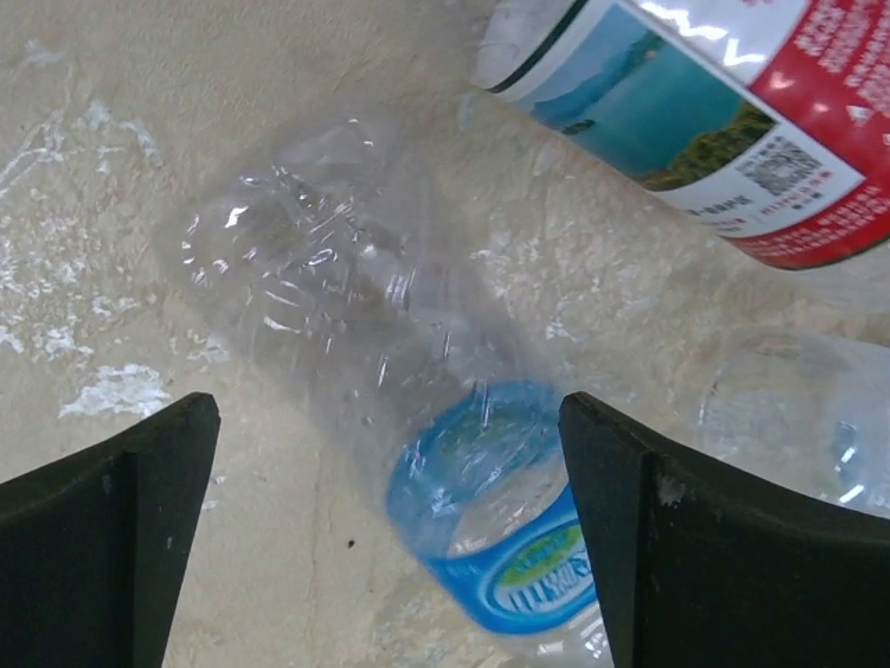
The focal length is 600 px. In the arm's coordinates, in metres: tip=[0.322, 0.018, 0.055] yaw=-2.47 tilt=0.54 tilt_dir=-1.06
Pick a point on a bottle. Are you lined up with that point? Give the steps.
Bottle: pixel (778, 110)
Where the gripper would land: (375, 345)
Gap right in the picture ≈ 0.072 m
Gap up in the picture ≈ 0.068 m
Picture right, in the arm's axes = (cos(yaw), sin(yaw)) = (cos(-2.47), sin(-2.47)) = (-0.783, -0.622)
Picture up, in the arm's axes = (-sin(yaw), cos(yaw)) = (0.622, -0.783)
Move = gap right * picture right + gap up * picture up = 0.072 * (-0.783, -0.622) + 0.068 * (0.622, -0.783) = (-0.014, -0.098) m
Goal = tip + move = (0.322, 0.018) + (-0.014, -0.098) = (0.308, -0.080) m
Length of the move = sqrt((-0.014)^2 + (-0.098)^2) = 0.099 m
Lined up (within 0.02 m)? 0.099 >= 0.02, so no
